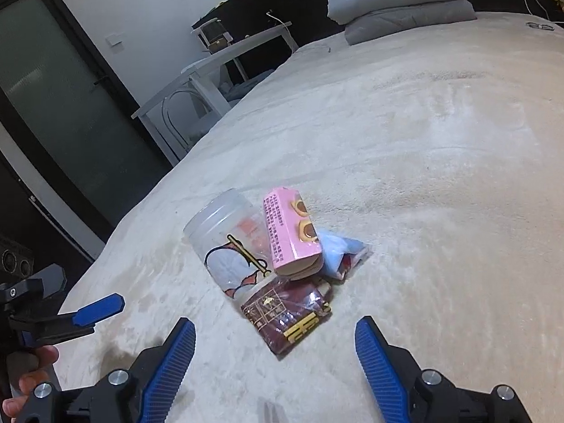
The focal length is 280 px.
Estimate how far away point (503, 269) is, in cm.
14.2
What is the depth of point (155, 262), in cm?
39.3
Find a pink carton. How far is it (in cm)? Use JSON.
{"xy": [292, 236], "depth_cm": 18.8}
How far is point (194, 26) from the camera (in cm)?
158.4
